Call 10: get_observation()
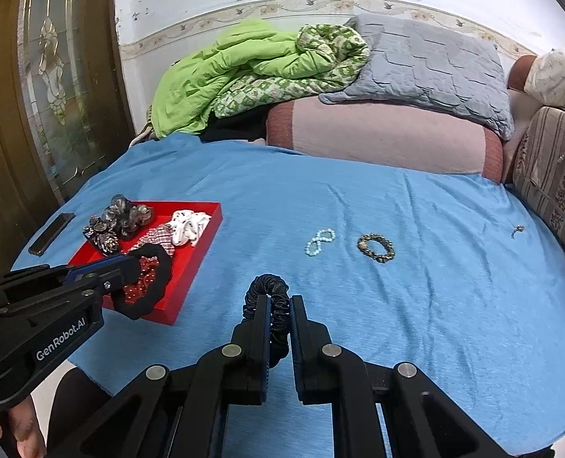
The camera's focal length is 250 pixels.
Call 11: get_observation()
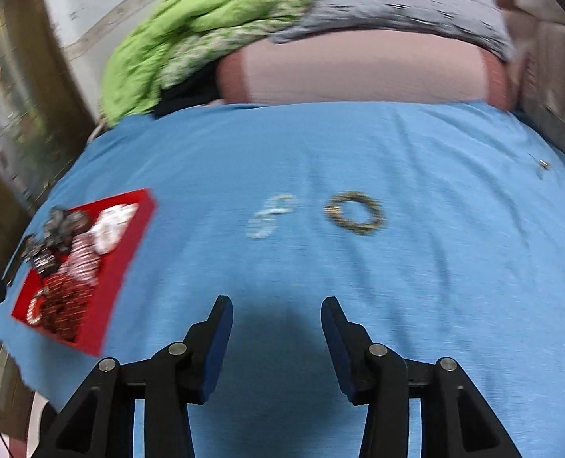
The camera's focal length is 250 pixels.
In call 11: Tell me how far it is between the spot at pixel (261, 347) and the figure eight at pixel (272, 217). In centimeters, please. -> 14.4 cm
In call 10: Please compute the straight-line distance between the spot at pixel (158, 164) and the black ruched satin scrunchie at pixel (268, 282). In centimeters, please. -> 68.7 cm
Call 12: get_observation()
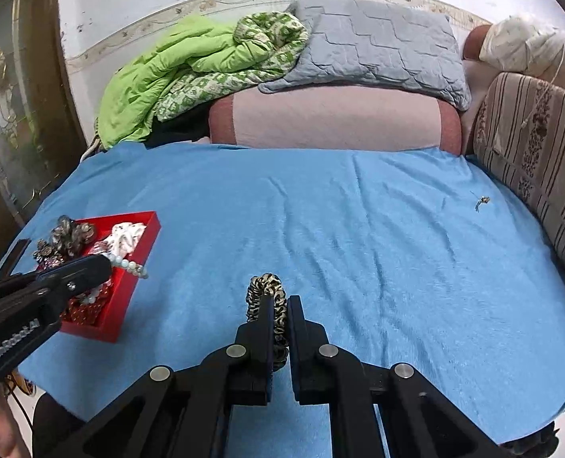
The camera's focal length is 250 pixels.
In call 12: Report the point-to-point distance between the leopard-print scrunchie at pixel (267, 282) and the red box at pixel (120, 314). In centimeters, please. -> 24.9 cm
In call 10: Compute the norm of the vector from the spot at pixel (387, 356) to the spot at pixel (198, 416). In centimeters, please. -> 24.4 cm
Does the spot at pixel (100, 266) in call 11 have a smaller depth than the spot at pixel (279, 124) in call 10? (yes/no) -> Yes
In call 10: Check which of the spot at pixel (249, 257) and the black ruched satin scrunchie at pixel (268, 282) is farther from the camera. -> The spot at pixel (249, 257)
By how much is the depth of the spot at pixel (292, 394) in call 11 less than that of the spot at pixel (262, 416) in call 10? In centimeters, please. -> 3.8 cm
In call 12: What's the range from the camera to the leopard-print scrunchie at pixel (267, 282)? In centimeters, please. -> 12.7 cm
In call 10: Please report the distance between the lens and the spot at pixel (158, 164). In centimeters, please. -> 66.5 cm
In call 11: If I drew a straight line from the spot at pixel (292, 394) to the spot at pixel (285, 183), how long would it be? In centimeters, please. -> 24.1 cm
